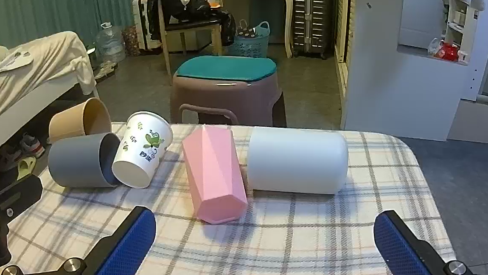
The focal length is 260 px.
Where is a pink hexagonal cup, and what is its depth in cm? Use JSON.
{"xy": [213, 170], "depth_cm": 25.6}
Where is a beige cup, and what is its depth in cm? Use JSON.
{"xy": [88, 118], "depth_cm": 35.6}
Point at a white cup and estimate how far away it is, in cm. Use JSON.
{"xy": [147, 137], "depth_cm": 30.4}
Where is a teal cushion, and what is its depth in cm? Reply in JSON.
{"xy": [220, 68], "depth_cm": 77.5}
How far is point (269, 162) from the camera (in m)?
0.264
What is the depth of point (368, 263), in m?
0.214
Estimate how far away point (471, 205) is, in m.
0.837
